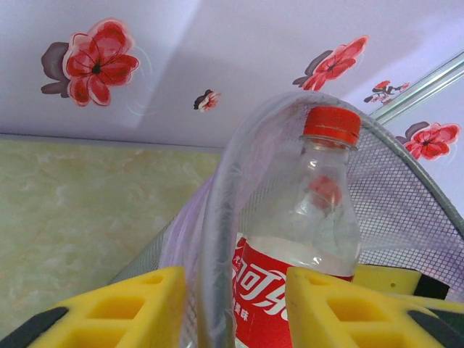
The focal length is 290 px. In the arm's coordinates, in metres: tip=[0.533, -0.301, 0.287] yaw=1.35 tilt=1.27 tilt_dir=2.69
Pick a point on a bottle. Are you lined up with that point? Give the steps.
Bottle: pixel (303, 226)
Spot straight below the gripper: below the image
Error right in the image ≈ 0.060 m
Error up in the image ≈ 0.041 m
Image right, in the arm's axes = (cos(yaw), sin(yaw)) = (cos(1.35), sin(1.35)) = (0.219, 0.976)
Image up, in the arm's axes = (-sin(yaw), cos(yaw)) = (-0.976, 0.219)
Move = error right * image right + error up * image up = 0.060 * (0.219, 0.976) + 0.041 * (-0.976, 0.219) = (-0.027, 0.068) m
Goal = tip + move = (0.533, -0.301) + (-0.027, 0.068) = (0.506, -0.233) m
Length of the move = sqrt((-0.027)^2 + 0.068^2) = 0.073 m
Lined up (within 0.02 m)? 0.073 >= 0.02, so no
